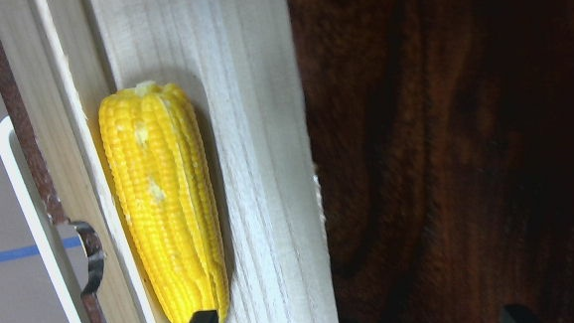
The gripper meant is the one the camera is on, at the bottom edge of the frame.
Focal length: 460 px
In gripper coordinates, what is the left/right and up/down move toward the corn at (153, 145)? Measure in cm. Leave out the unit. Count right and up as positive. -10.8, 5.0
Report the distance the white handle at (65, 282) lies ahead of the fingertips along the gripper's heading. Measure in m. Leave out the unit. 0.120
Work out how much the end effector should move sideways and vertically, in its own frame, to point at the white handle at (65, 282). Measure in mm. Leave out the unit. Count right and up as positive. -172, -37
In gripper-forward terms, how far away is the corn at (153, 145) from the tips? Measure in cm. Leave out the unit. 10.7
